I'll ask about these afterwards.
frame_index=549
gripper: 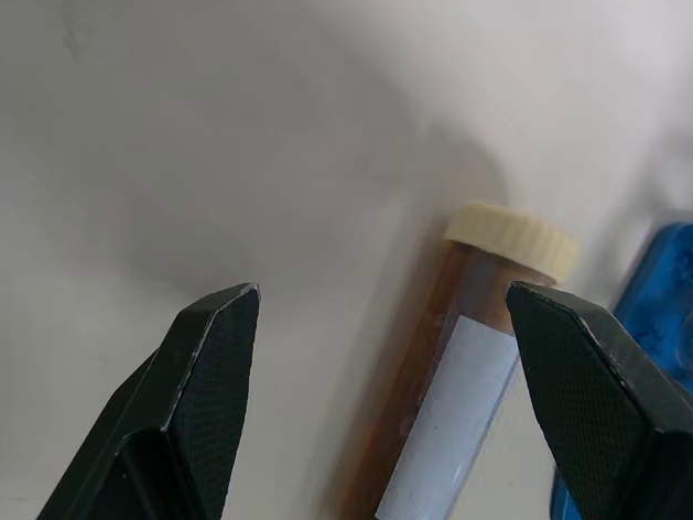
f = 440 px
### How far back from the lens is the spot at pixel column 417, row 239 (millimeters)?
133

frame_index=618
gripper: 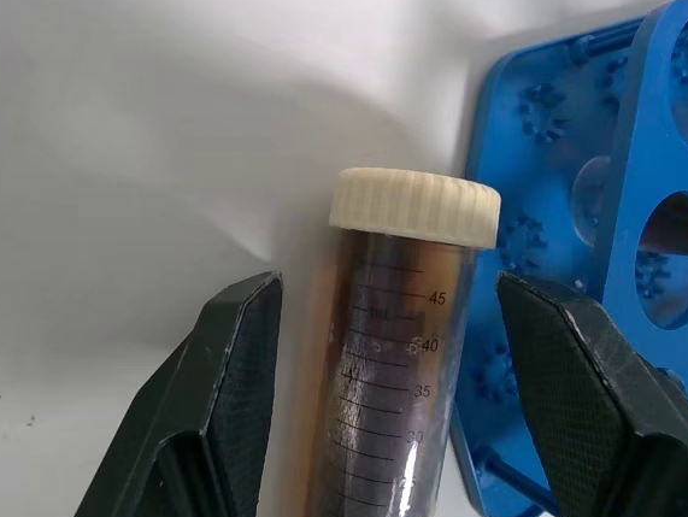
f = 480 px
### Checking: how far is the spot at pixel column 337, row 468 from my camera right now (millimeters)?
102

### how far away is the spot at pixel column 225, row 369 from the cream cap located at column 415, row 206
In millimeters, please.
46

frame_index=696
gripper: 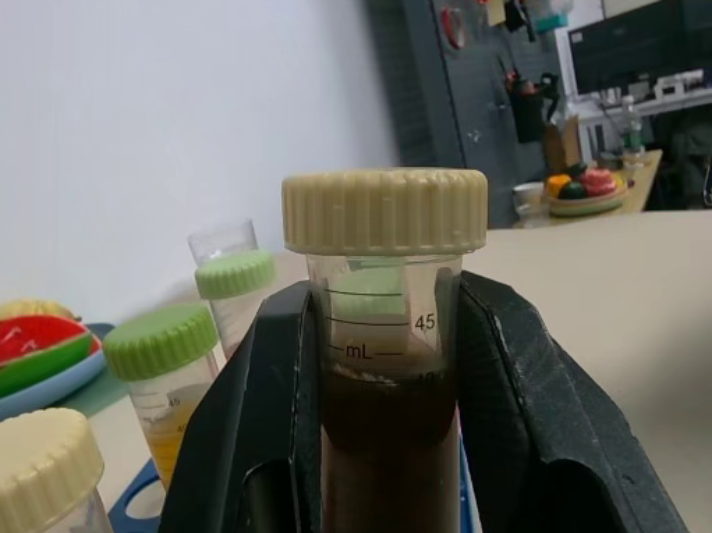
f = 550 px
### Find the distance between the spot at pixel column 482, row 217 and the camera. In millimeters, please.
86

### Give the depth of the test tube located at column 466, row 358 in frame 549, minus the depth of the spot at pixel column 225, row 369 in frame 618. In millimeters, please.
53

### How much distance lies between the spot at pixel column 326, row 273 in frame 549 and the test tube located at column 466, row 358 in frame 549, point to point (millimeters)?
46

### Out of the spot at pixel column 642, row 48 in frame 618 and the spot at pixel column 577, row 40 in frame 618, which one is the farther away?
spot at pixel column 577, row 40 in frame 618

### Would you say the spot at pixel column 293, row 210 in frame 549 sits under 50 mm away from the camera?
nope

